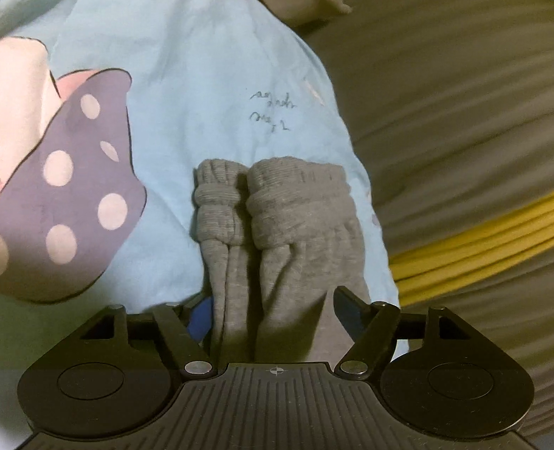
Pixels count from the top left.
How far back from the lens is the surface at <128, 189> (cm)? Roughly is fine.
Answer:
Roughly 13 cm from the viewpoint.
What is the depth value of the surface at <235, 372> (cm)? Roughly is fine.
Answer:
It's 6 cm away.
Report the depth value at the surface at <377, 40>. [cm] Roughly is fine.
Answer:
About 105 cm.
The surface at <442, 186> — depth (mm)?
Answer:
It's roughly 1007 mm from the lens.
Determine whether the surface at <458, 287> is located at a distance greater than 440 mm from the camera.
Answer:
Yes.
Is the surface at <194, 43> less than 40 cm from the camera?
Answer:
Yes.
